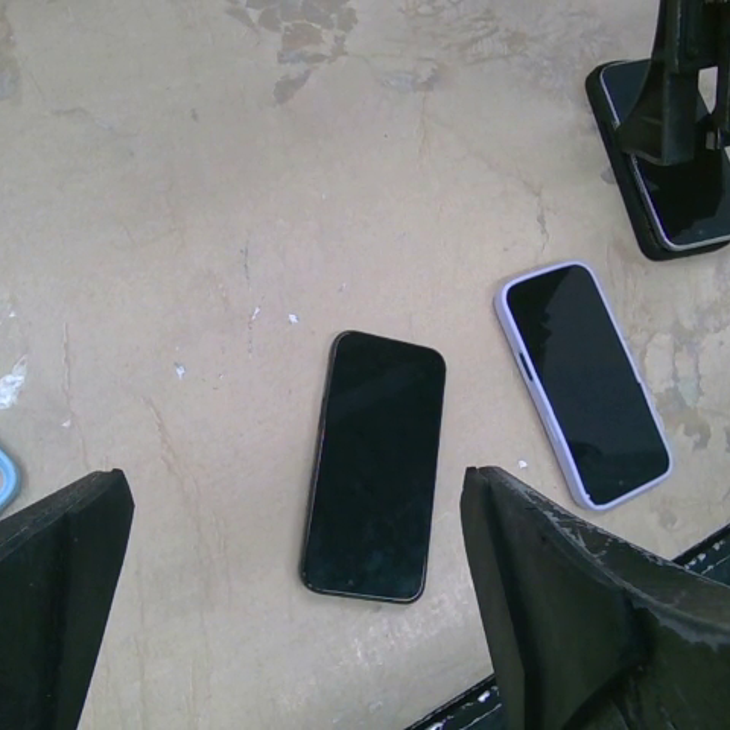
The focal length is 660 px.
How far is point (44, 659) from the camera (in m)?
0.10
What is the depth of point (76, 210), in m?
0.36
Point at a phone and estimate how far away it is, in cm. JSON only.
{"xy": [364, 558], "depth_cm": 35.1}
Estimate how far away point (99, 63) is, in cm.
37.9
